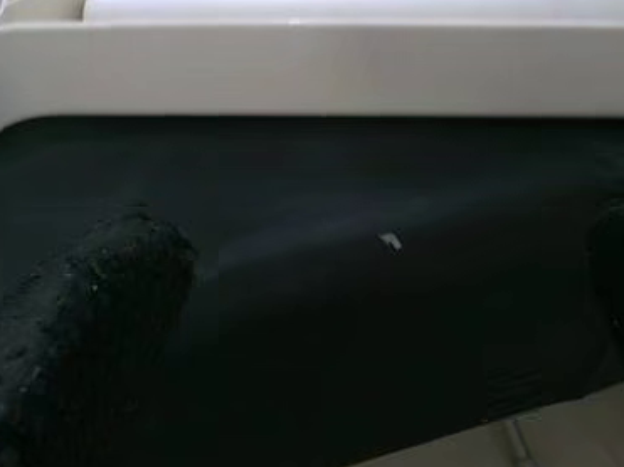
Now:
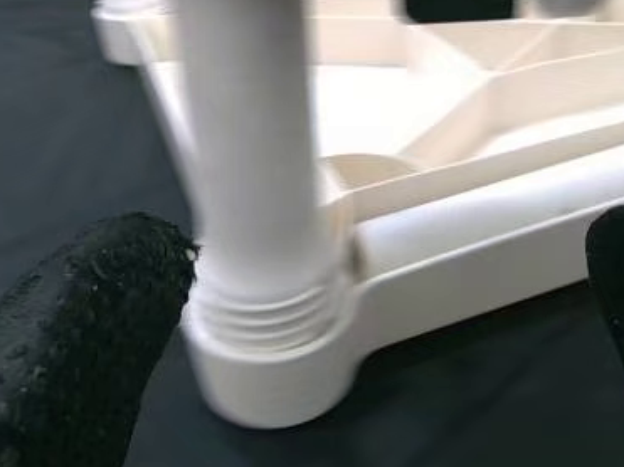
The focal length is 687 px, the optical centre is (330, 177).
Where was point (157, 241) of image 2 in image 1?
on the gripper
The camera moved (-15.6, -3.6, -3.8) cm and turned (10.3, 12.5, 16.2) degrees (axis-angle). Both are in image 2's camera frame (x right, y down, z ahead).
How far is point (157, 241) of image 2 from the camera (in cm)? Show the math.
In image 1: it moves with the camera, so can't triangulate
Estimated depth ≈ 9.2 cm
